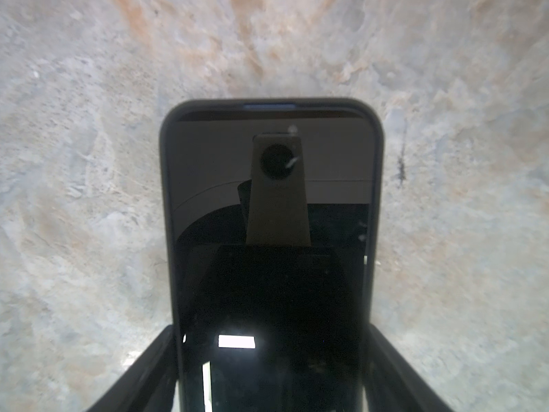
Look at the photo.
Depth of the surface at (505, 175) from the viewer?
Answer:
9.3 centimeters.
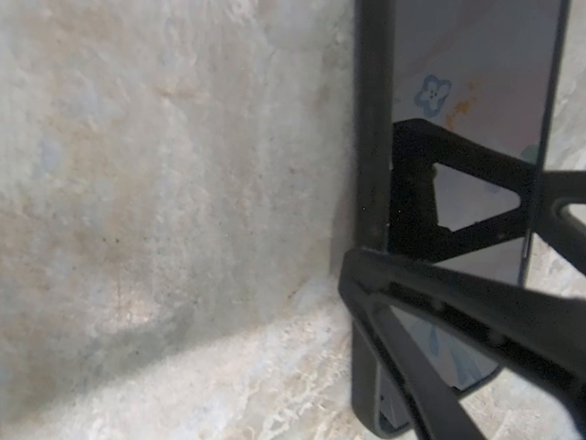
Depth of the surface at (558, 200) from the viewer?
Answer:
17.8 centimeters.
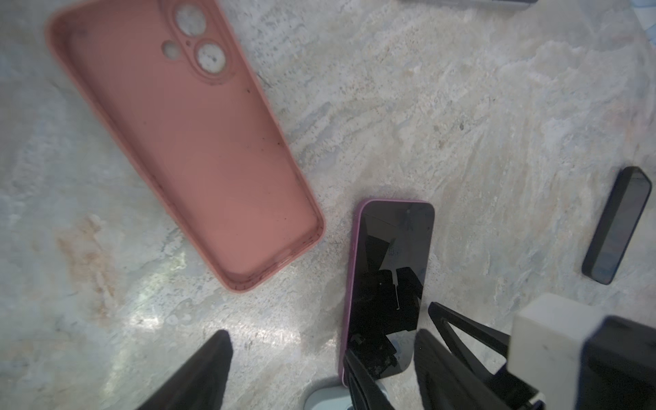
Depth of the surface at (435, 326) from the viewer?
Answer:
20.9 centimeters.
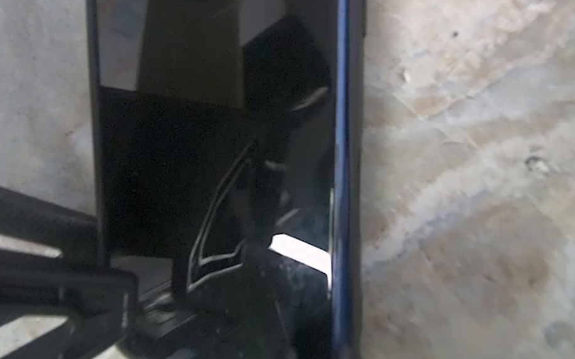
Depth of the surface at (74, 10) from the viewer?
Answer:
12.4 centimeters.
